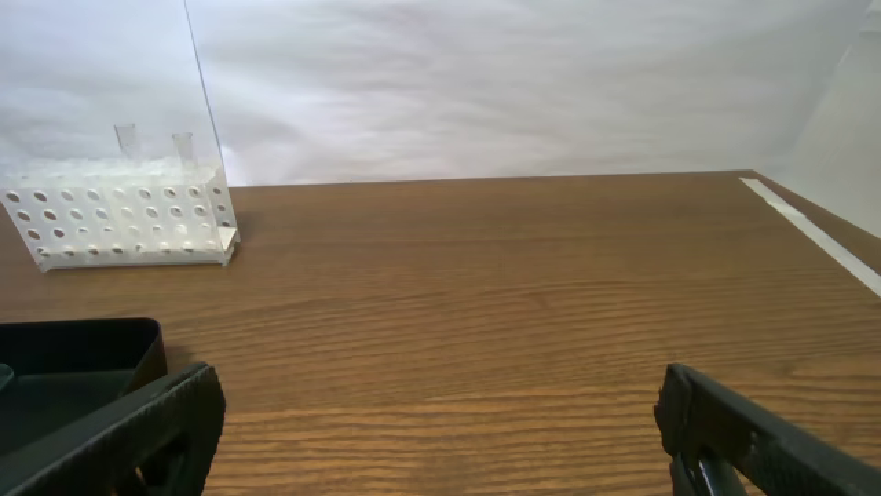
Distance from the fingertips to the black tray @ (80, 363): 34 centimeters.
